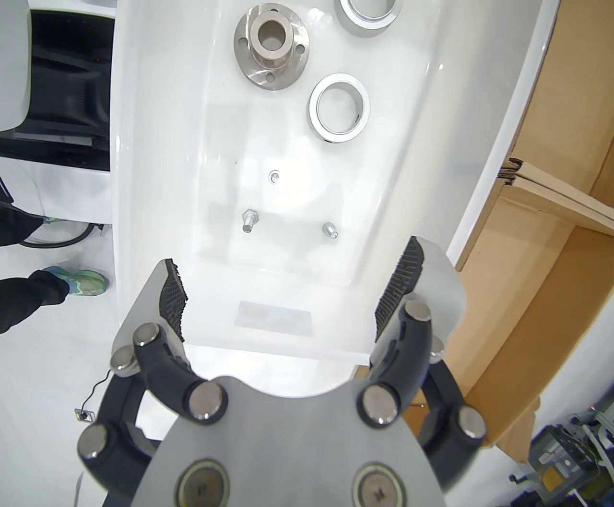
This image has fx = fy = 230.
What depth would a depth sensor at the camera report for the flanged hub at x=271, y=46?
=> 161 millimetres
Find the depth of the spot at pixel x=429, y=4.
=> 163 millimetres
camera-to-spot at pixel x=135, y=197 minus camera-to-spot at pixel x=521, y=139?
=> -67 millimetres
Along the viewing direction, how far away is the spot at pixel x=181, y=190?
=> 201 millimetres
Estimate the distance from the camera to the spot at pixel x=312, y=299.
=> 253 millimetres
